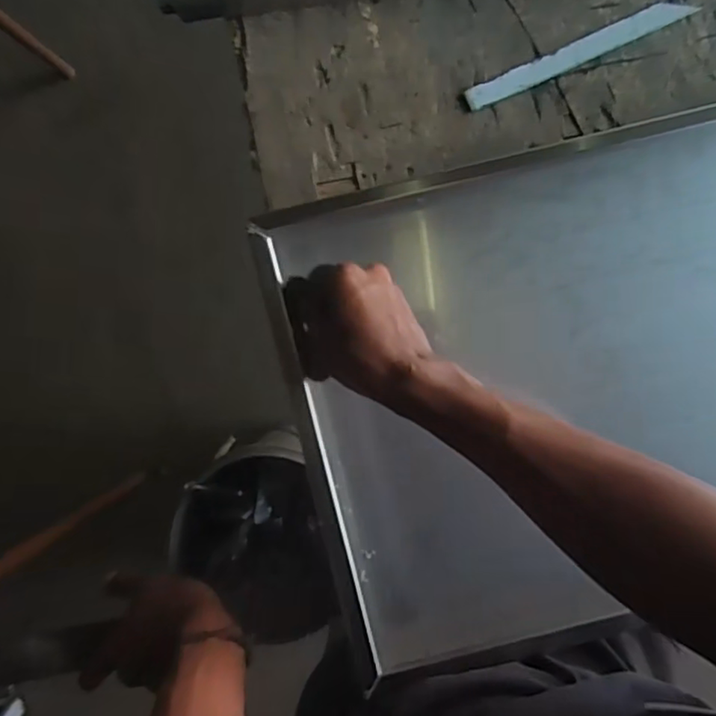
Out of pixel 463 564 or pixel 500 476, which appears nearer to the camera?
pixel 500 476

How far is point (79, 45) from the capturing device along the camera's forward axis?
1.343m

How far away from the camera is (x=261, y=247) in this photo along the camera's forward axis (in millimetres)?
485

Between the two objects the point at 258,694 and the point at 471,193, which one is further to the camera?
the point at 258,694

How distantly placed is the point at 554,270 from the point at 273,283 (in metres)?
0.241

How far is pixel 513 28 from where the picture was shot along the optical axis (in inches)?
19.88

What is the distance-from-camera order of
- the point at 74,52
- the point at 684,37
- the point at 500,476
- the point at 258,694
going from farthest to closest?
the point at 74,52 → the point at 258,694 → the point at 684,37 → the point at 500,476

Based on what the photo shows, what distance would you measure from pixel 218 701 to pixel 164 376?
1.068 m

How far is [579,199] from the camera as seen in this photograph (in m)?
0.489

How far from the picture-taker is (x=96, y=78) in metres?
1.334

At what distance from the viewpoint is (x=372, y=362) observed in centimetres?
38.5

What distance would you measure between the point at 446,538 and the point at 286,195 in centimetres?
33.0

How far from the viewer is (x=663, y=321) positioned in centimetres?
50.4

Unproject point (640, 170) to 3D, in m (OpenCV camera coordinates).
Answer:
(0.246, -0.164, 0.494)

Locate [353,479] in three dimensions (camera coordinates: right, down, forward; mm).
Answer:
(-2, 109, 546)

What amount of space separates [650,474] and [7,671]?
0.559m

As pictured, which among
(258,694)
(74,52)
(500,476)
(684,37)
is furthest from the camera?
(74,52)

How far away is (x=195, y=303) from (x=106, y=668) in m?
0.981

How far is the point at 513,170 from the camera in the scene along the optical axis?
501 millimetres

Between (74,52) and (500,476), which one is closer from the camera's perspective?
(500,476)

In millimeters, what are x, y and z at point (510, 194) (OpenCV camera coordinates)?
(134, -144, 508)

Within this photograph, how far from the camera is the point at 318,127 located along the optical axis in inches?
20.29

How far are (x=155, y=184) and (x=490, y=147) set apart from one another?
1.073m
